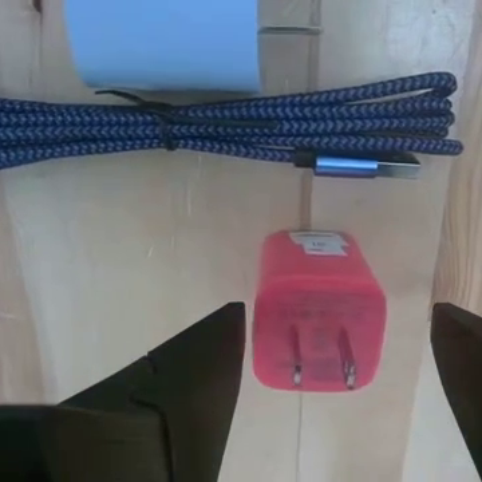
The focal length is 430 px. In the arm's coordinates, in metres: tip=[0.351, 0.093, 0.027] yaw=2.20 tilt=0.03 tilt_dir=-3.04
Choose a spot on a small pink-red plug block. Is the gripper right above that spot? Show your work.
Small pink-red plug block: pixel (320, 315)
Spot straight below the gripper: (340, 316)
Error right in the picture: about -0.005 m
Error up in the picture: about 0.000 m
Picture right, in the arm's axes = (cos(yaw), sin(yaw)) = (cos(2.20), sin(2.20)) = (-0.589, 0.808)
Picture up, in the arm's axes = (-sin(yaw), cos(yaw)) = (-0.808, -0.589)
Move = error right * picture right + error up * picture up = -0.005 * (-0.589, 0.808) + 0.000 * (-0.808, -0.589) = (0.003, -0.004) m
Goal = tip + move = (0.351, 0.093) + (0.003, -0.004) = (0.354, 0.089) m
Distance to move = sqrt(0.003^2 + (-0.004)^2) = 0.005 m
Lined up (within 0.02 m)? 0.005 < 0.02, so yes
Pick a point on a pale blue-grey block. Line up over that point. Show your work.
Pale blue-grey block: pixel (165, 39)
Spot straight below the gripper: (340, 316)
Error right in the picture: about -0.041 m
Error up in the picture: about 0.064 m
Picture right, in the arm's axes = (cos(yaw), sin(yaw)) = (cos(2.20), sin(2.20)) = (-0.589, 0.808)
Picture up, in the arm's axes = (-sin(yaw), cos(yaw)) = (-0.808, -0.589)
Move = error right * picture right + error up * picture up = -0.041 * (-0.589, 0.808) + 0.064 * (-0.808, -0.589) = (-0.028, -0.071) m
Goal = tip + move = (0.351, 0.093) + (-0.028, -0.071) = (0.323, 0.022) m
Distance to move = sqrt((-0.028)^2 + (-0.071)^2) = 0.076 m
Lined up already (within 0.02 m)? 0.076 >= 0.02, so no
